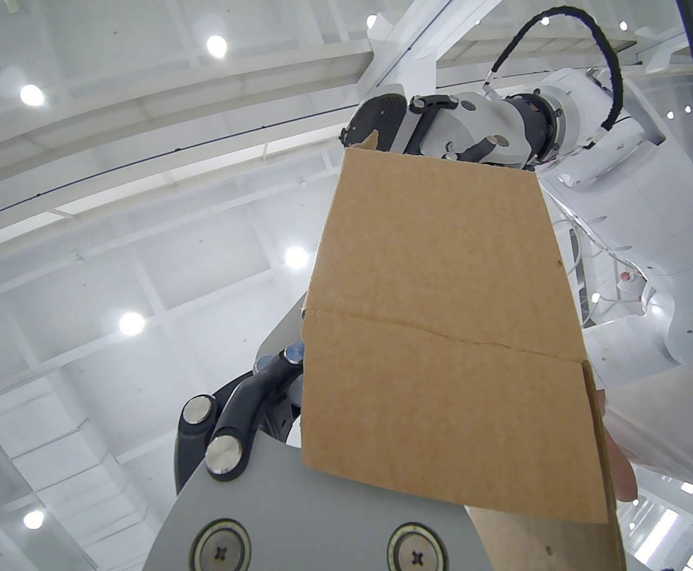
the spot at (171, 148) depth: 493cm
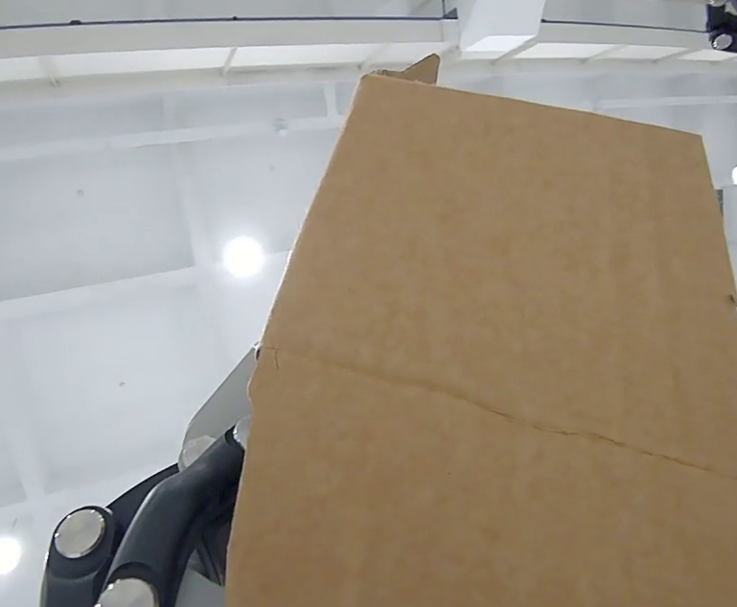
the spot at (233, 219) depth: 571cm
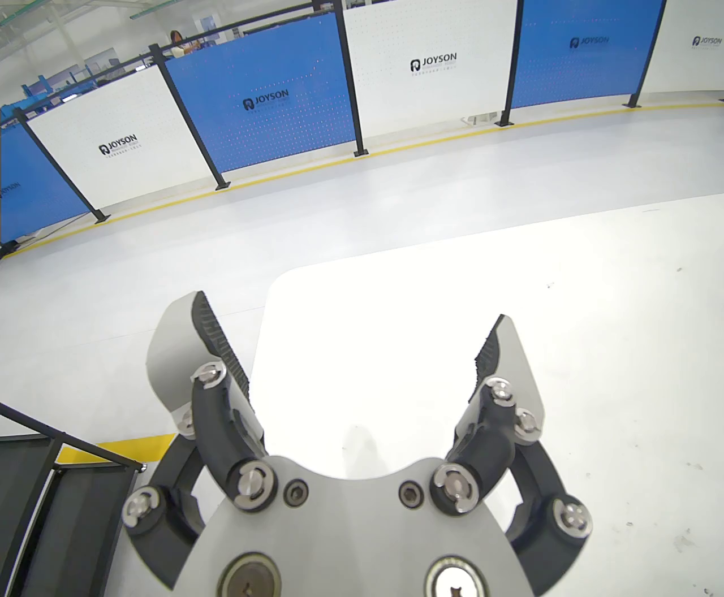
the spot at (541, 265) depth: 36cm
